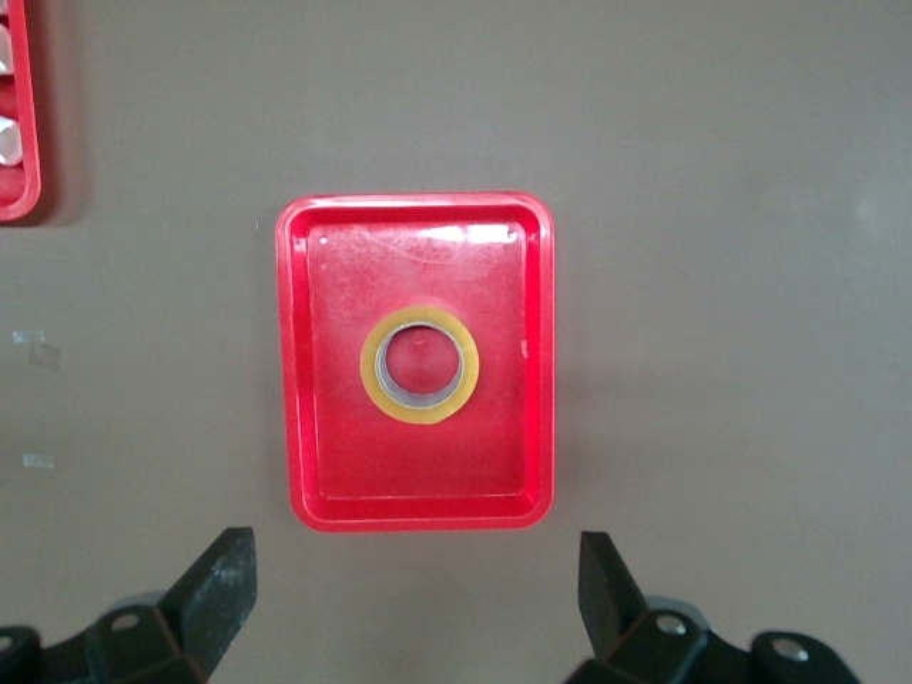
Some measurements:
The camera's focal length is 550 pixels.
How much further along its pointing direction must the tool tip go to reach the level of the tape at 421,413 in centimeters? 35.7 cm
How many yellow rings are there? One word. One
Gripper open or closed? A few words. It is open.
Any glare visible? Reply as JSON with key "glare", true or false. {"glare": true}
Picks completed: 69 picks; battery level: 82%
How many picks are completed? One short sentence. 69 picks are completed.
